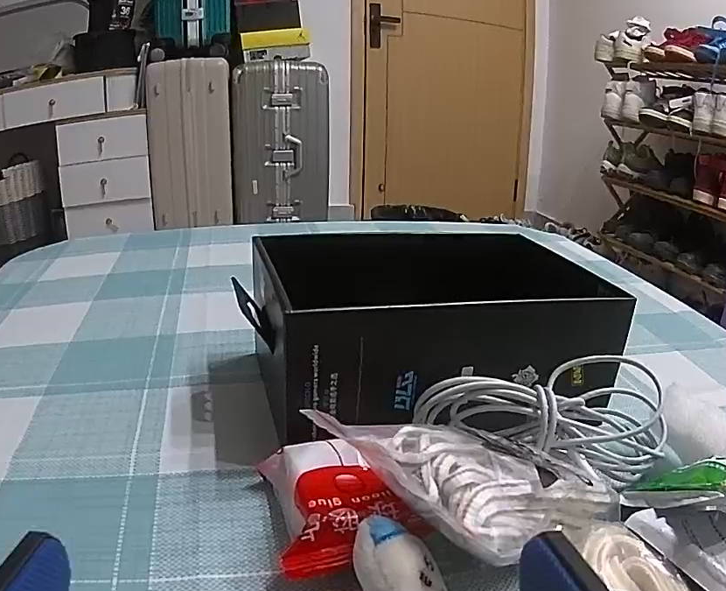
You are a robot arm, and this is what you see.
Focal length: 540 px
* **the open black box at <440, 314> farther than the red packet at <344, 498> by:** 4.0 cm
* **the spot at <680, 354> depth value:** 37.1 cm
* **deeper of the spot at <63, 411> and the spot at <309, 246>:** The spot at <309, 246>
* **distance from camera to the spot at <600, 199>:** 220.7 cm
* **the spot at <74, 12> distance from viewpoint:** 178.6 cm
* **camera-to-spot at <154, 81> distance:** 169.0 cm
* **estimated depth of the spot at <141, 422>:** 24.5 cm
